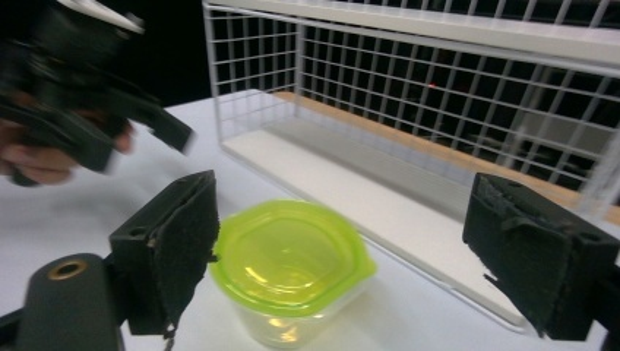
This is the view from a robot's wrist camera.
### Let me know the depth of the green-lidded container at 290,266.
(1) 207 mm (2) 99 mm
1

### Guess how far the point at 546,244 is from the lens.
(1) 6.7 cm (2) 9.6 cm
1

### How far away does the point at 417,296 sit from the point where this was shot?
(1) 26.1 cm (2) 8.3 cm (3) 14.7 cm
1

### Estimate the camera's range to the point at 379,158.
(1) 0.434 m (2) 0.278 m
1

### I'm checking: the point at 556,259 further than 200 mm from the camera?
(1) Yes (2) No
2

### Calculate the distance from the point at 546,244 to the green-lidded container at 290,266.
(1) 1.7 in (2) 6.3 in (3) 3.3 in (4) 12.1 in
2

